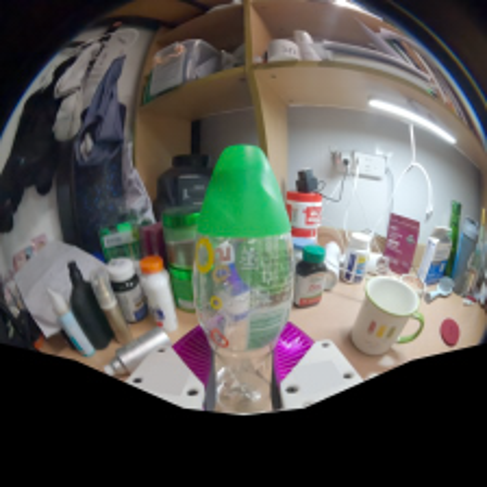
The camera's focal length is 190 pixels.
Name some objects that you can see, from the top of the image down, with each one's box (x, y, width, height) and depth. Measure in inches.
- red round lid: [287, 191, 35, 11], 17.9 in
- red and white container: [287, 191, 35, 39], 17.7 in
- green plastic jar: [161, 209, 39, 61], 10.3 in
- dark bottle with green cap: [294, 246, 32, 61], 11.7 in
- white bottle with orange cap: [139, 257, 39, 76], 9.5 in
- green plastic jar: [170, 265, 26, 48], 11.3 in
- white mug: [350, 276, 74, 78], 9.0 in
- silver metal bottle: [104, 328, 68, 48], 6.2 in

